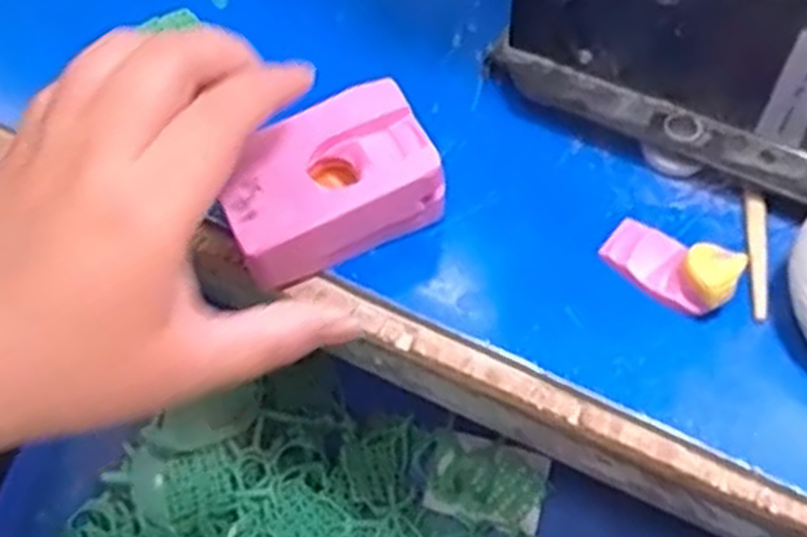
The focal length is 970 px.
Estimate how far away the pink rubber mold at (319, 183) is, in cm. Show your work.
Edges: (228, 227), (429, 137)
Physical size ≈ 7.5 cm
Apparent size = √((429 − 228)² + (227 − 137)²) = 220 px
Depth = focal length × physical size ÷ apparent size = 970 × 7.5 ÷ 220 = 33.1 cm
